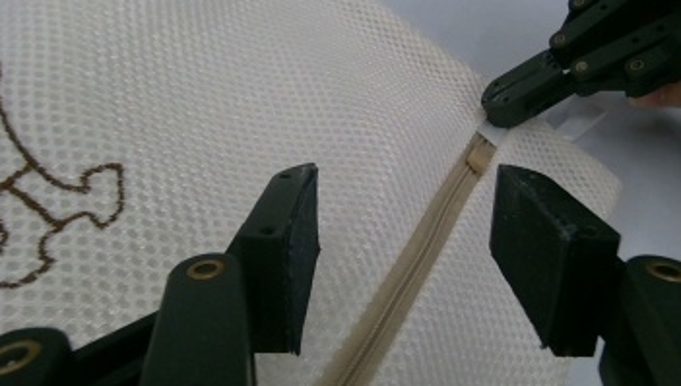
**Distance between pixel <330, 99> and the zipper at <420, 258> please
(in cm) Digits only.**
8.6

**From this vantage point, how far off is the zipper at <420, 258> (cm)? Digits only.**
17.8

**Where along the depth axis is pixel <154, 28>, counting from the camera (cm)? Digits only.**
18.6

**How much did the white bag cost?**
I can't tell its price from the photo.

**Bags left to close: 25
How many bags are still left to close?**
25 bags.

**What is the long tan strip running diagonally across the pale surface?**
It is a zipper.

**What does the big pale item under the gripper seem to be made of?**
White mesh fabric.

